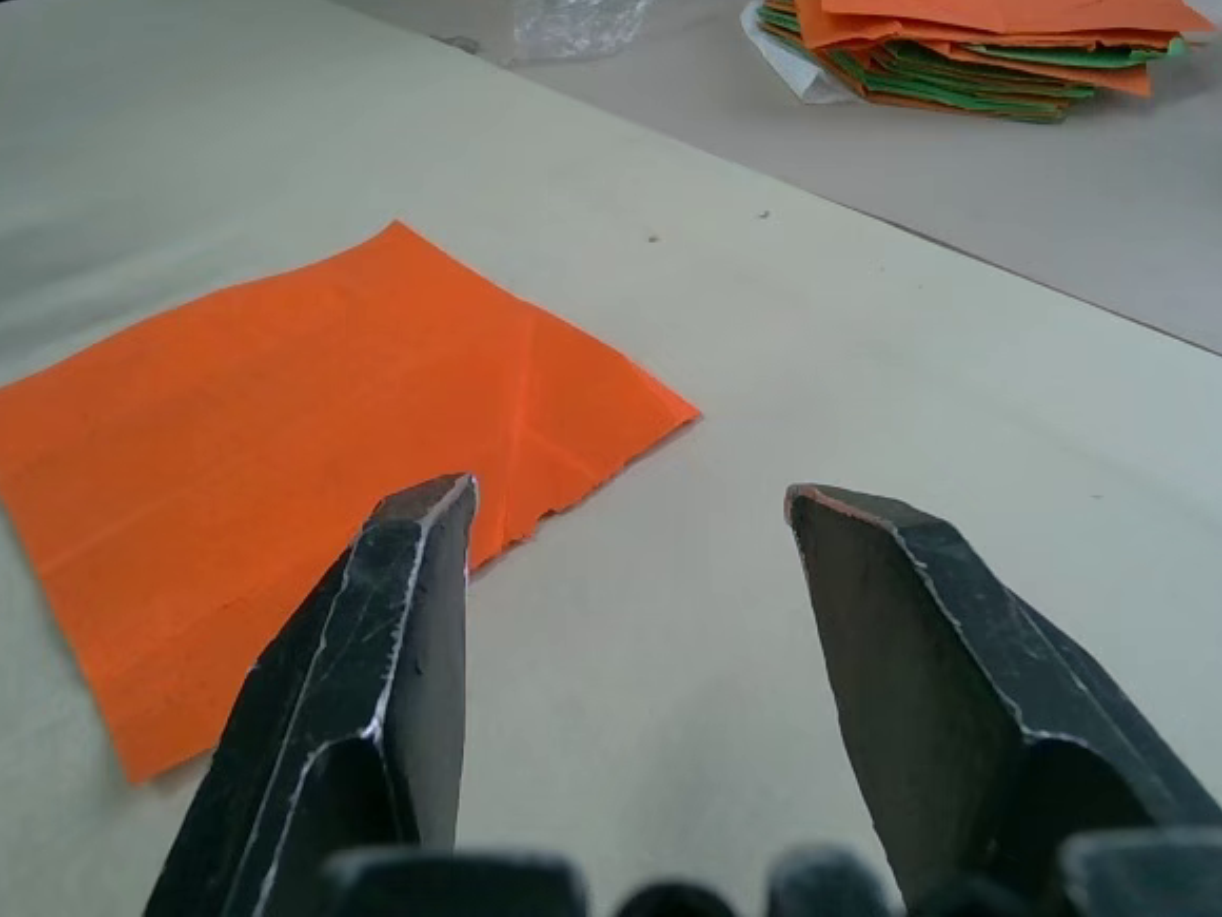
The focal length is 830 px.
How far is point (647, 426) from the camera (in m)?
0.21
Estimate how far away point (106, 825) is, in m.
0.15
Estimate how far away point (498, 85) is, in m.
0.40
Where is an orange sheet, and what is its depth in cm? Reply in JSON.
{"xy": [186, 473], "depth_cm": 21.1}
